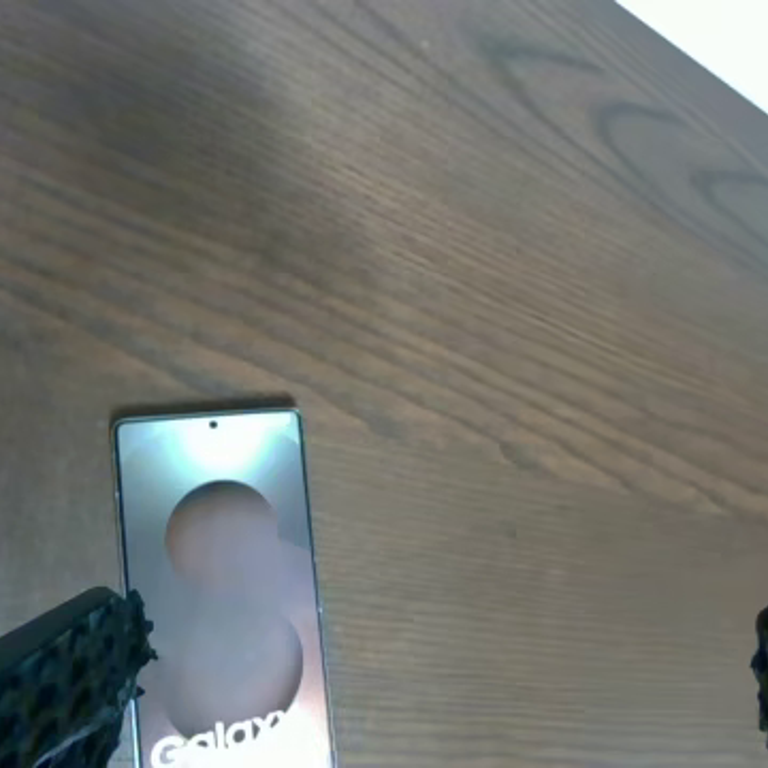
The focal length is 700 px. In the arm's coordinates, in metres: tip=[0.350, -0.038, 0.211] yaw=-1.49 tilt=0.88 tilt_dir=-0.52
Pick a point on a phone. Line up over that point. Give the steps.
Phone: pixel (214, 502)
Going straight down, the gripper lands at: (137, 571)
Offset right in the picture ≈ 0.026 m
Offset up in the picture ≈ 0.028 m
Picture right, in the arm's axes = (cos(yaw), sin(yaw)) = (cos(-1.49), sin(-1.49)) = (0.081, -0.997)
Picture up, in the arm's axes = (-sin(yaw), cos(yaw)) = (0.997, 0.081)
Move = offset right × picture right + offset up × picture up = 0.026 × (0.081, -0.997) + 0.028 × (0.997, 0.081) = (0.030, -0.024) m
New position = tip + move = (0.350, -0.038) + (0.030, -0.024) = (0.380, -0.062) m
Length of the move = √(0.030² + (-0.024)²) = 0.038 m
Lined up before the move (within 0.02 m)? 0.038 ≥ 0.02, so no
